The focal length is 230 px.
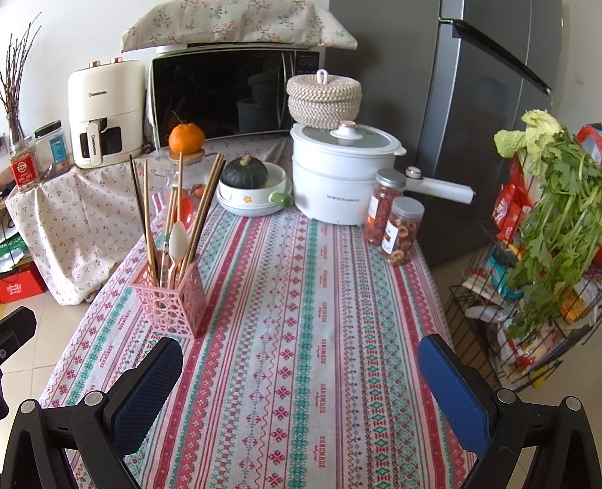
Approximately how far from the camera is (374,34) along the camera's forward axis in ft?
2.114

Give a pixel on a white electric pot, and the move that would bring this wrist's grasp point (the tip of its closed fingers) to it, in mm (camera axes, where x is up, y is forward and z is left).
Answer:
[344, 177], offset (181, 385, -81)

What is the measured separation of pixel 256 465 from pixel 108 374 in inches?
9.31

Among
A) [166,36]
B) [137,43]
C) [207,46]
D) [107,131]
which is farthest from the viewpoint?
[107,131]

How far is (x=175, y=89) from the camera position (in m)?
0.544

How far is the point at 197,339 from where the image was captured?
36.1 centimetres

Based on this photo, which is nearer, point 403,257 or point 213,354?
point 213,354

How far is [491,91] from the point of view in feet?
1.856

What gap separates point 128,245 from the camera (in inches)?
29.43

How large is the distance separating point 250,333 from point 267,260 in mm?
162

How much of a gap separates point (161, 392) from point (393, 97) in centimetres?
85.4

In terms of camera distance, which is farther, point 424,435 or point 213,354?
point 213,354

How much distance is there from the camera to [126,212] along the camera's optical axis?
2.329 feet

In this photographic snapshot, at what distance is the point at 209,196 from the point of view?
328 millimetres

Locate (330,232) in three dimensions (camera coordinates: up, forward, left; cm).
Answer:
(4.3, 58.6, -6.0)

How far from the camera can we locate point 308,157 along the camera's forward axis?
525mm

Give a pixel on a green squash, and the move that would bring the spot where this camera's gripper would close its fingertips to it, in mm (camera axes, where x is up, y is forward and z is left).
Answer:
(247, 181), offset (189, 440, 119)

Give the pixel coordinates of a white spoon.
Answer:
[177, 241]

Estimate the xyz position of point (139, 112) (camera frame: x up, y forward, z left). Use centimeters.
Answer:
(39.9, 61.1, 46.5)

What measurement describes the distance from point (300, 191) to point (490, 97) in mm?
657
